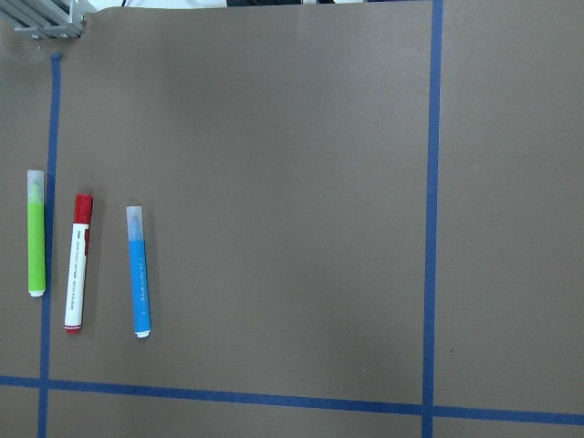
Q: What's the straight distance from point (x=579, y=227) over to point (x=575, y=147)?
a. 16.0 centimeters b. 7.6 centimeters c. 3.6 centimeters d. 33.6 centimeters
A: b
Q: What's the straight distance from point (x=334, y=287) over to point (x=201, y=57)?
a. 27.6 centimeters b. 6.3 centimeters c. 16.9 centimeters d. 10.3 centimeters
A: a
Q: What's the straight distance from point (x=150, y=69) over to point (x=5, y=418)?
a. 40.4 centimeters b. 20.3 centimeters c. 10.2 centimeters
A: a
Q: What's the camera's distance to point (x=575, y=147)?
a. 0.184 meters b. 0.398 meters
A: b
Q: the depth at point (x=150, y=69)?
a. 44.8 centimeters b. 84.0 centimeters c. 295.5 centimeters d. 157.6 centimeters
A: a
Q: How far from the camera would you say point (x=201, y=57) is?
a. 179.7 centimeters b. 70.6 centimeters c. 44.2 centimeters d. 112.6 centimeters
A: c
